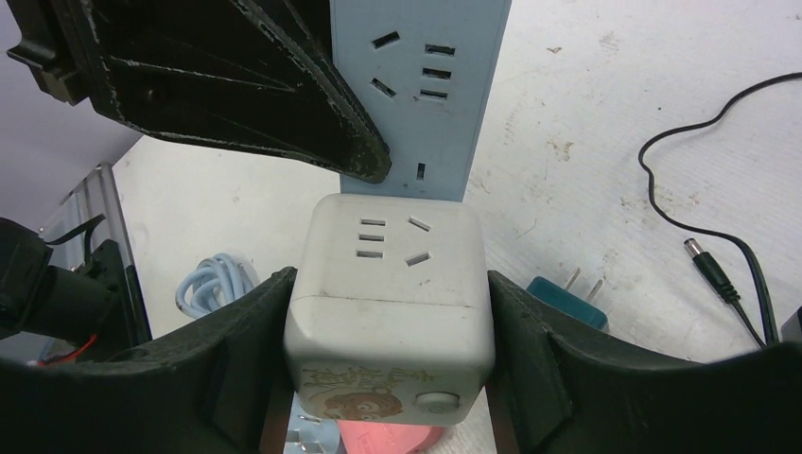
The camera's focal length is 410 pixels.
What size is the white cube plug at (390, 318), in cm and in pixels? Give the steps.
Real size ≈ 6.9 cm
Endpoints: (383, 421), (400, 197)
Apparent size = sqrt((400 - 383)^2 + (421 - 197)^2) = 225 px
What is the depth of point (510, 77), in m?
0.325
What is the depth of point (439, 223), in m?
0.128
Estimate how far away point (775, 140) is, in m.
0.218
